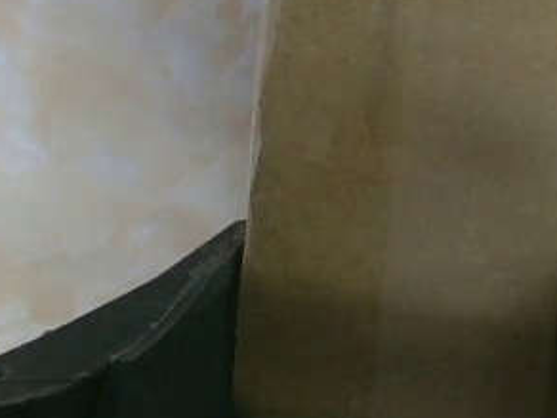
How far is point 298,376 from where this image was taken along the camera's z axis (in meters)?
0.124

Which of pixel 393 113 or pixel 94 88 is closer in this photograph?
pixel 393 113

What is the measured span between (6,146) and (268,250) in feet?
0.443

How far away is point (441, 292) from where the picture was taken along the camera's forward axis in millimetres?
119

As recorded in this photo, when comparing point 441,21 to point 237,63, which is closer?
point 441,21

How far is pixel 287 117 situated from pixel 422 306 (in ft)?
0.121

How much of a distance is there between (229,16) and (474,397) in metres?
0.136

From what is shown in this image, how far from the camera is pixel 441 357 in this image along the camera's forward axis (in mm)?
121

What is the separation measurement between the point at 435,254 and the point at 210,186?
118 millimetres

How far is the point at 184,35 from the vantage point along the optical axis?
0.716 ft

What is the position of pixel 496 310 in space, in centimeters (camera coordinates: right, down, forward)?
(3.5, 1.6, 11.8)

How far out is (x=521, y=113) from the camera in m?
0.112

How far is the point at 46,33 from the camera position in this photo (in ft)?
0.729

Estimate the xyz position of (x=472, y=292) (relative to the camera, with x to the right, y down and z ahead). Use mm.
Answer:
(31, 14, 118)

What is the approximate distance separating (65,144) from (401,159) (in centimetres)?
13.8

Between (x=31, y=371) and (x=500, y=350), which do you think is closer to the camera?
(x=31, y=371)

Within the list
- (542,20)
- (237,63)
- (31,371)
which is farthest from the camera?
(237,63)

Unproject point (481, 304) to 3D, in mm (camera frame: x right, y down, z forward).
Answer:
(33, 15, 118)

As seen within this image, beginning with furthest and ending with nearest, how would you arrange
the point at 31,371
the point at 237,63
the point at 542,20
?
the point at 237,63 > the point at 542,20 > the point at 31,371

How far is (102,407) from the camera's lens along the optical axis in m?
0.080

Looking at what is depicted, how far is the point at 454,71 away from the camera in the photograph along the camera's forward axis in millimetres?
112

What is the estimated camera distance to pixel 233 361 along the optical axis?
12.7 cm

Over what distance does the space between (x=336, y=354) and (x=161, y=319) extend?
0.035m
